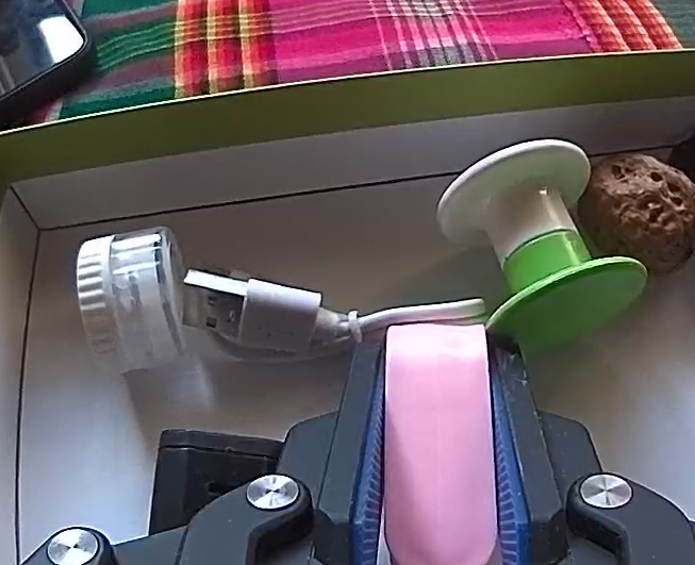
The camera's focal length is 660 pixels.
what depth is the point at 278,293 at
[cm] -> 12.3 centimetres.
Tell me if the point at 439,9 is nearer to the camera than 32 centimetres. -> Yep.
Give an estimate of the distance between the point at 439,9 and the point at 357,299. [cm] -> 10.5 centimetres.
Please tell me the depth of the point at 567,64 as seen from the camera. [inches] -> 5.1 inches.
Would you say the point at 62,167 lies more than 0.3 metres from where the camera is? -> Nope.
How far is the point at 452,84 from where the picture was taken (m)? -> 0.131 metres.
